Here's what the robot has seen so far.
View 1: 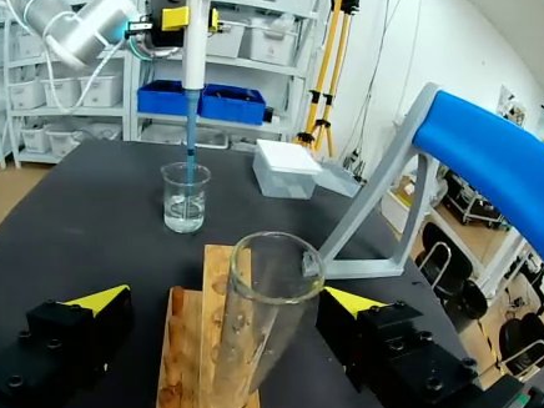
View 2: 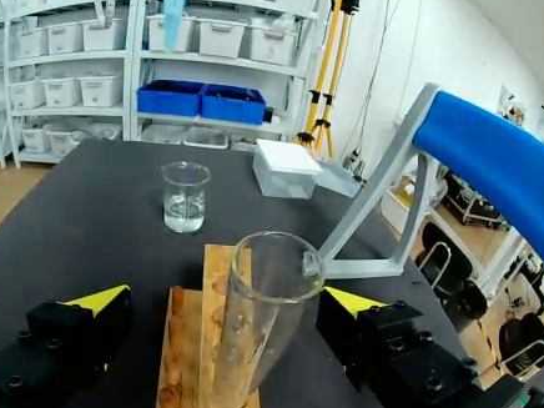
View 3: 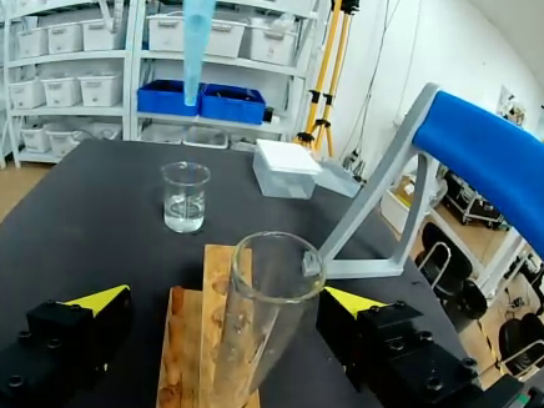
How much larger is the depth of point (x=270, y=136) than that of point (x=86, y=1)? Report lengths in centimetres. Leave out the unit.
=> 124.4
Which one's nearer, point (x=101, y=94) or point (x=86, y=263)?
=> point (x=86, y=263)
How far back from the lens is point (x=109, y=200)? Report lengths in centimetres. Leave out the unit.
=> 37.1
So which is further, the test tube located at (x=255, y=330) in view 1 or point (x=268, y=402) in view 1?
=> point (x=268, y=402) in view 1
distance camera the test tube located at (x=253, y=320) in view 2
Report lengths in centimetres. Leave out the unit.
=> 6.4
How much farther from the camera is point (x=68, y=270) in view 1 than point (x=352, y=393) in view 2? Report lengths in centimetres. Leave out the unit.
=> 3.1
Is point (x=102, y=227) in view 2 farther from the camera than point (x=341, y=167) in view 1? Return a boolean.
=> false
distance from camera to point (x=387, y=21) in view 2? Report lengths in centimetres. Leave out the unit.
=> 190.1
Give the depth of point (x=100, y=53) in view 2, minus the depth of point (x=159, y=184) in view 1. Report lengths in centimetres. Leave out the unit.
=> 79.0
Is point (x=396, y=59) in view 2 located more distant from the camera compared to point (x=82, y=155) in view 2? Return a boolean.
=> true
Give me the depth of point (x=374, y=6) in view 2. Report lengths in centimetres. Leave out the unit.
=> 181.5
